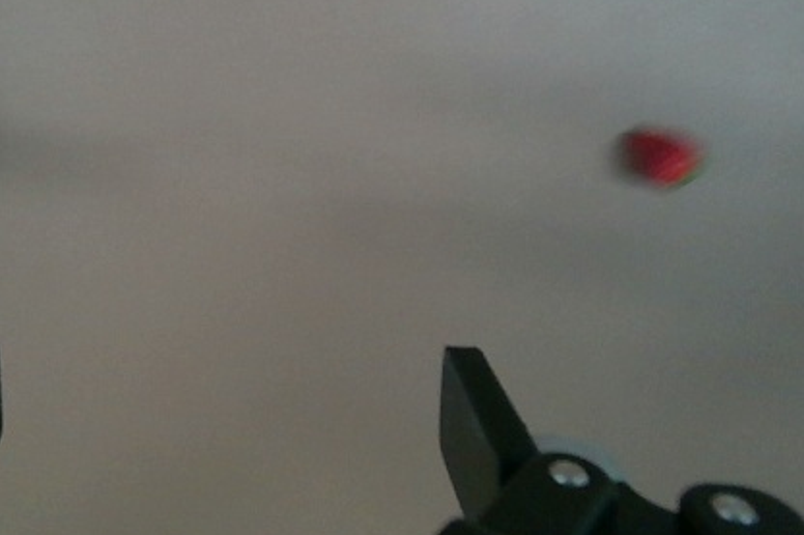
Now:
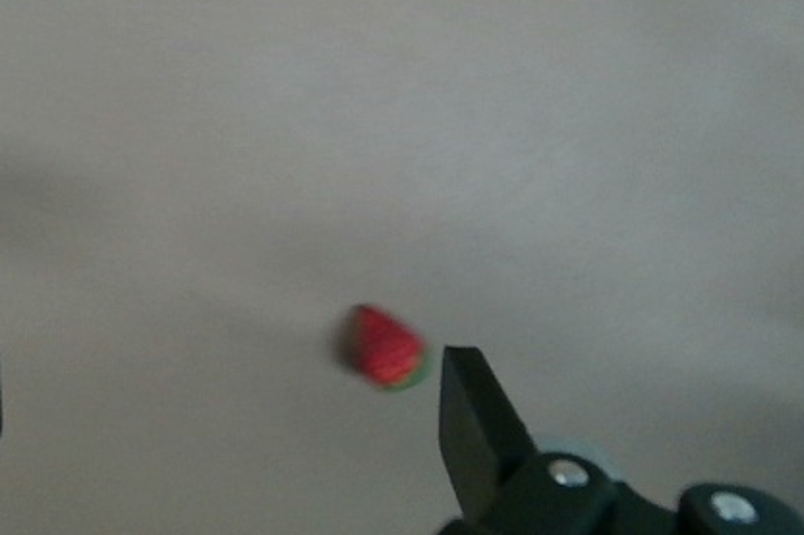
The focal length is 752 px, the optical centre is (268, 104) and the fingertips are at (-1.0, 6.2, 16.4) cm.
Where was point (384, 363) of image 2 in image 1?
[663, 167]
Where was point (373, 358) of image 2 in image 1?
[654, 166]
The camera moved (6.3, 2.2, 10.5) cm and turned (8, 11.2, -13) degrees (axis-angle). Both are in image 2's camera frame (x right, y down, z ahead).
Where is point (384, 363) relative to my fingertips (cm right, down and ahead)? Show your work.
Match in image 1: (663, 167)
Lens distortion: small
Corrected for the turn = (663, 167) rotated by (-8, -11.2, 13) degrees = (466, 333)
Shift in x = 466 - 384 = 82 px
Pixels from centre = 466 - 268 = 198 px
Depth = (focal length * move right - pixels from centre * move ahead) / shift = (752 * 6.3 - 198 * 10.5) / 82 = (4737.6 - 2079) / 82 = 2658.6 / 82 = 32.4 cm
Right of the camera = (x - centre x) * depth / focal length = (384 - 268) * 32.4 / 752 = 5.0 cm
Down from the camera = (y - centre y) * depth / focal length = (363 - 104) * 32.4 / 752 = 11.2 cm
From the fingertips = (right, down, depth) - fingertips = (5.0, 11.2, 32.4) - (-1.0, 6.2, 16.4) = (6.0, 5.0, 16.0) cm
If I closed now, would that point be between the fingertips? no
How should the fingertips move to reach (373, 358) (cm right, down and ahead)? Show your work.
Match in image 1: (654, 166)
Lens distortion: small
Corrected for the turn = (654, 166) rotated by (-8, -11.2, 13) degrees = (458, 331)
Shift in x = 458 - 373 = 85 px
Pixels from centre = 458 - 268 = 190 px
Depth = (focal length * move right - pixels from centre * move ahead) / shift = (752 * 6.3 - 190 * 10.5) / 85 = (4737.6 - 1995) / 85 = 2742.6 / 85 = 32.3 cm
Right of the camera = (x - centre x) * depth / focal length = (373 - 268) * 32.3 / 752 = 4.5 cm
Down from the camera = (y - centre y) * depth / focal length = (358 - 104) * 32.3 / 752 = 10.9 cm
From the fingertips = (right, down, depth) - fingertips = (4.5, 10.9, 32.3) - (-1.0, 6.2, 16.4) = (5.5, 4.7, 15.9) cm
If I closed now, would that point be between the fingertips? no
